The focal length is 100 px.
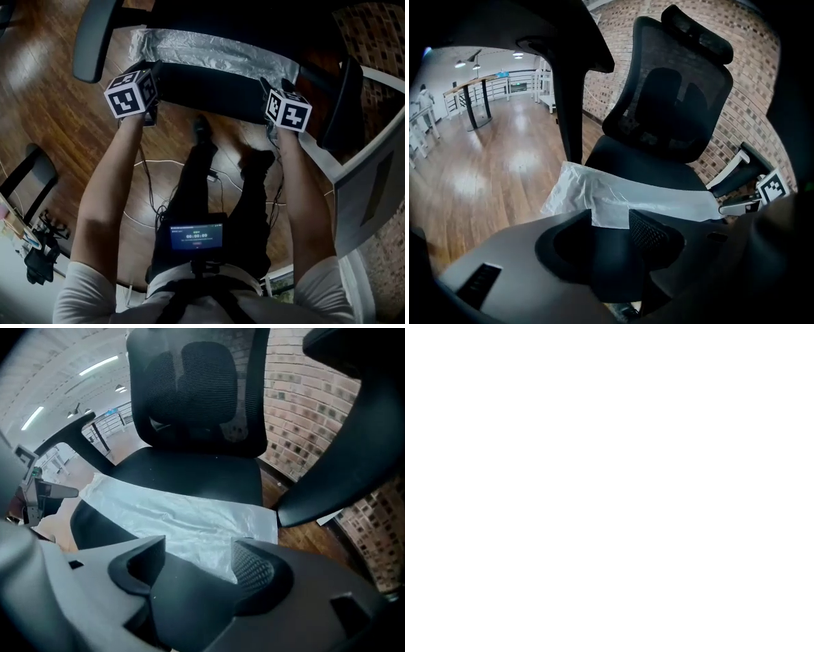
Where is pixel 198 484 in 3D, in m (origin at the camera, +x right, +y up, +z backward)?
(-0.008, 0.012, -0.224)

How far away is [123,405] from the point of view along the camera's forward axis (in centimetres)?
227.5

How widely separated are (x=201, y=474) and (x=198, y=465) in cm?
3.4

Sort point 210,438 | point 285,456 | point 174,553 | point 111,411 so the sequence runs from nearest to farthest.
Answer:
1. point 174,553
2. point 210,438
3. point 285,456
4. point 111,411

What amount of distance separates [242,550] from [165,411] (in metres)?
0.38

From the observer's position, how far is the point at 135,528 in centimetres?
17.0

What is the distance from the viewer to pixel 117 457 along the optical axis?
4.700 feet

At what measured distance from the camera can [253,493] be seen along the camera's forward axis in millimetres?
206

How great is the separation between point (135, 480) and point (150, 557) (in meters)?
0.23

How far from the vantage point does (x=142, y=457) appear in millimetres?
301

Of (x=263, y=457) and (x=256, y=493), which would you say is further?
(x=263, y=457)

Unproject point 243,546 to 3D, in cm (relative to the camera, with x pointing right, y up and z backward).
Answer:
(3.2, -4.3, -7.2)

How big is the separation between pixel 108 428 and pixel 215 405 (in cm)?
431.3

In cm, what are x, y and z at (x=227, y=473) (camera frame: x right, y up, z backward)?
(6.0, 3.9, -24.4)

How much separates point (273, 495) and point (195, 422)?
64.8 centimetres

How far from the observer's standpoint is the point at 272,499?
1.978 ft

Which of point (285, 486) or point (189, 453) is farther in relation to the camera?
point (285, 486)

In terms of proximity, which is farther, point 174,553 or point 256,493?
point 256,493

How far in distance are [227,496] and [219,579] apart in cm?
14.3

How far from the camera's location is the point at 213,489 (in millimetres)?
216

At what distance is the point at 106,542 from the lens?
147 millimetres

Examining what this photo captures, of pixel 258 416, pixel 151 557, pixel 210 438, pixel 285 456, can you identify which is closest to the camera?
pixel 151 557

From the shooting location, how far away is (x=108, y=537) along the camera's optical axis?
15.3 cm
